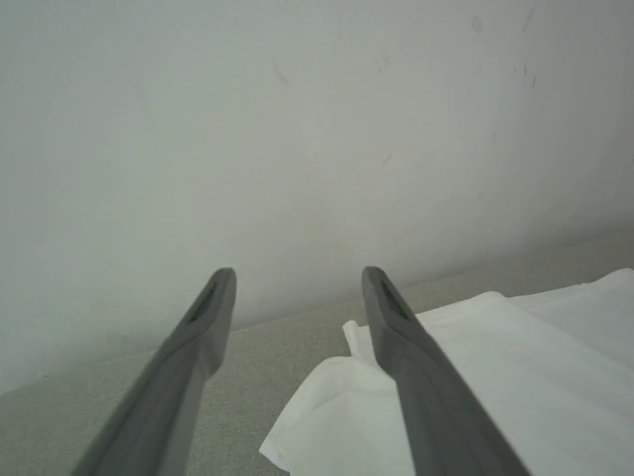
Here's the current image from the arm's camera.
18 cm — is the point at (x=569, y=71) closer than that to the camera?

nope

29 cm — is the point at (x=96, y=352) closer than that to the camera?

nope

18 cm — is the point at (x=203, y=321) closer than that to the camera?

yep

50 cm — is the point at (x=105, y=203) closer than that to the camera?

yep

70 cm — is the point at (x=67, y=412) closer than that to the camera?

yep

30 cm — is the point at (x=463, y=137) closer than that to the camera?

nope

How far does the point at (x=580, y=54) lie from the point of view of this shot (centimetres)?

33.8 cm

